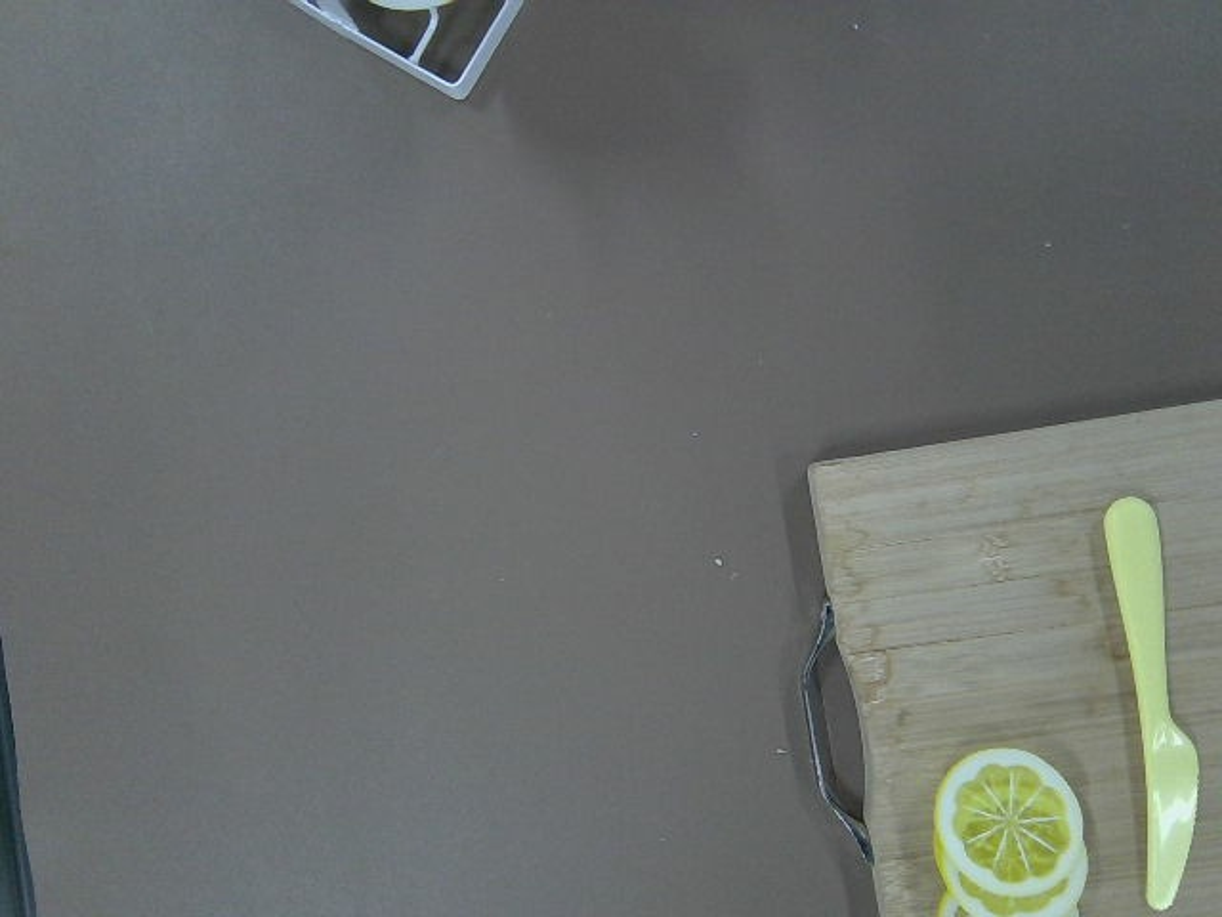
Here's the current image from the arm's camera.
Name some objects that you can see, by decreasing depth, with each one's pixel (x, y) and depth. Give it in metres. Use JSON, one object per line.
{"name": "wooden cutting board", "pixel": [970, 591], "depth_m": 0.383}
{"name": "yellow plastic knife", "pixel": [1171, 763], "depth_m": 0.370}
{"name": "lemon slice", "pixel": [1009, 824], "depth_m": 0.361}

